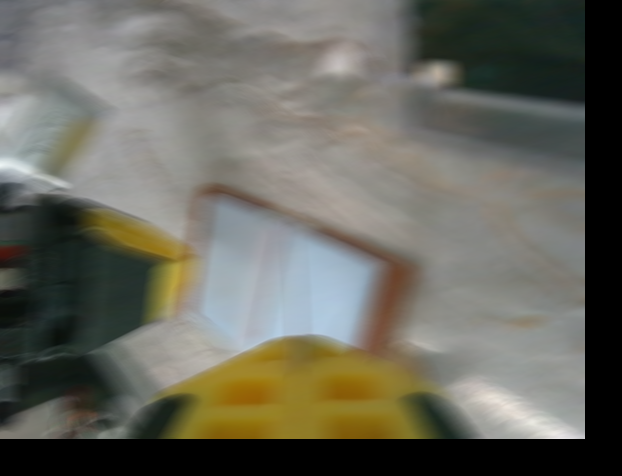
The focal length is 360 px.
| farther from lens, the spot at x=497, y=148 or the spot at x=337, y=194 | The spot at x=337, y=194 |
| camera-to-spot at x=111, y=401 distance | 37 centimetres |
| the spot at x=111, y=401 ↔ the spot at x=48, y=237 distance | 27 centimetres |
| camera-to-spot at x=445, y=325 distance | 16 centimetres |
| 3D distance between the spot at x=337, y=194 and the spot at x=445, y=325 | 8 centimetres |
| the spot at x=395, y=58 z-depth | 17 centimetres |
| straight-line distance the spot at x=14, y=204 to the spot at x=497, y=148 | 24 centimetres |
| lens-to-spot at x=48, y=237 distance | 17 centimetres |
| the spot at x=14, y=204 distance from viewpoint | 19 centimetres |
